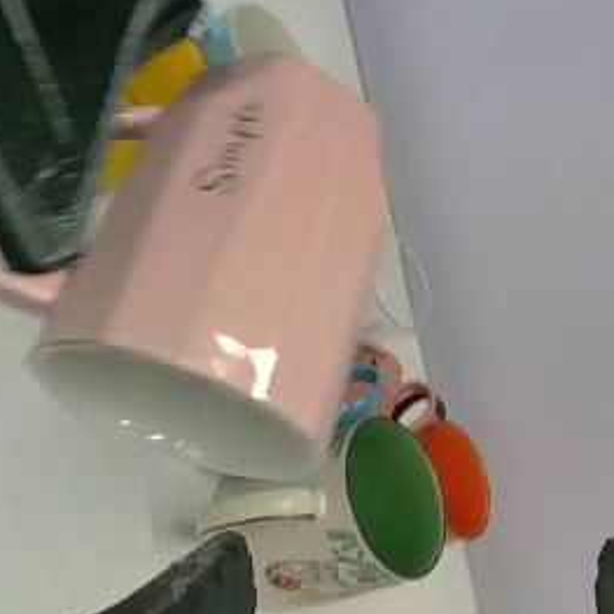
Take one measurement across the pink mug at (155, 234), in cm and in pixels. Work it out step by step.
Real size ≈ 10.2 cm
Opposite edges: (106, 426), (194, 83)
Apparent size = √((194 − 106)² + (426 − 83)²) = 354 px
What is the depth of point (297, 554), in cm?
52.8
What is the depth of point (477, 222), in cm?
86.0
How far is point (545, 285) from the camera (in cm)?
81.9
